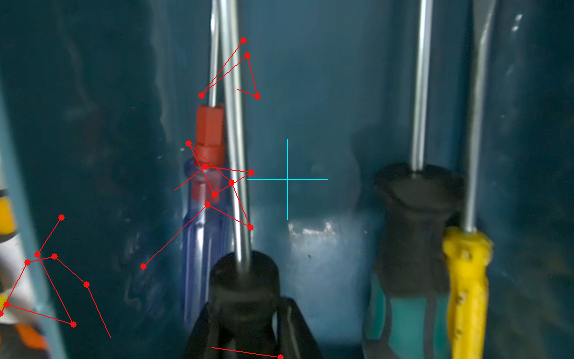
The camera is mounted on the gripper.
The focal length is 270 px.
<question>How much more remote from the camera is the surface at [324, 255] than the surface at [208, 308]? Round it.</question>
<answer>About 6cm.</answer>
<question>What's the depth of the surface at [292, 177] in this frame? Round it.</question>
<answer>About 13cm.</answer>
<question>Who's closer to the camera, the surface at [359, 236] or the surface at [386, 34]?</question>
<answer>The surface at [386, 34].</answer>
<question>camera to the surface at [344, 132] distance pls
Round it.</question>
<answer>About 12cm.</answer>
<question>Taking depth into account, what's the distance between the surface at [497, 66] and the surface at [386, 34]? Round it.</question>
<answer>About 4cm.</answer>
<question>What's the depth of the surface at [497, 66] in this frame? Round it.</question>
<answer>About 11cm.</answer>
